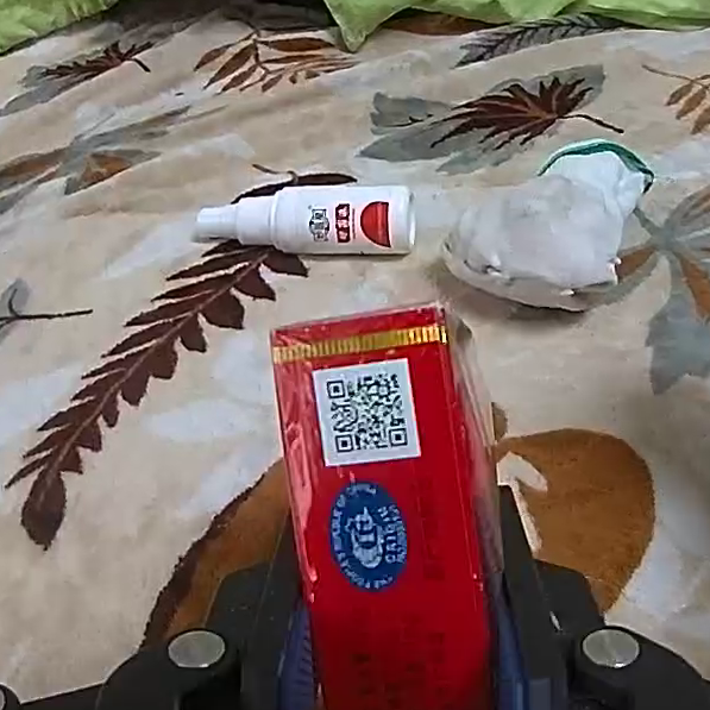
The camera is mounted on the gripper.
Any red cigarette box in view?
yep
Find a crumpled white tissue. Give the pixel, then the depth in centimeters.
(x=545, y=242), 25.8 centimeters
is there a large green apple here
nope
